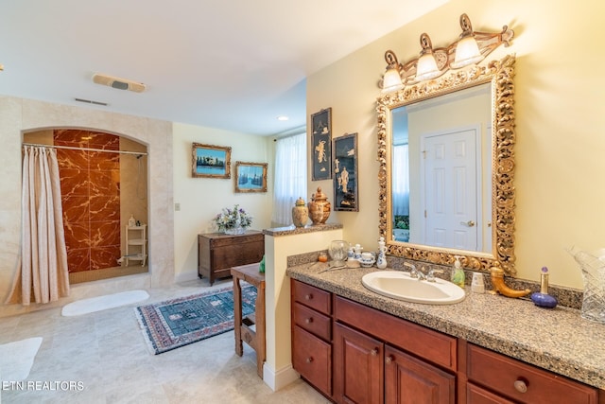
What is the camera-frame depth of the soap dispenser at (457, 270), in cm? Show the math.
Opposite edges: (458, 256), (457, 285)
Physical size parallel to the image plane ≈ 15.8 cm
Size in pixels = √((458 − 457)² + (285 − 256)²) = 29 px
Focal length ≈ 270 px
Depth = focal length × physical size ÷ size in pixels = 270 × 15.8 ÷ 29 = 147.1 cm
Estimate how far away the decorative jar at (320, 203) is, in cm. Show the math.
Opposite edges: (317, 187), (321, 224)
Physical size parallel to the image plane ≈ 30.6 cm
Size in pixels = √((321 − 317)² + (224 − 187)²) = 37 px
Depth = focal length × physical size ÷ size in pixels = 270 × 30.6 ÷ 37 = 223.3 cm
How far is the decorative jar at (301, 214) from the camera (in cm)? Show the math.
Opposite edges: (299, 197), (300, 227)
Physical size parallel to the image plane ≈ 23.3 cm
Size in pixels = √((300 − 299)² + (227 − 197)²) = 30 px
Depth = focal length × physical size ÷ size in pixels = 270 × 23.3 ÷ 30 = 209.7 cm
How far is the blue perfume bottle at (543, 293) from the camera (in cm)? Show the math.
Opposite edges: (542, 266), (553, 308)
Physical size parallel to the image plane ≈ 19.3 cm
Size in pixels = √((553 − 542)² + (308 − 266)²) = 43 px
Depth = focal length × physical size ÷ size in pixels = 270 × 19.3 ÷ 43 = 121.2 cm
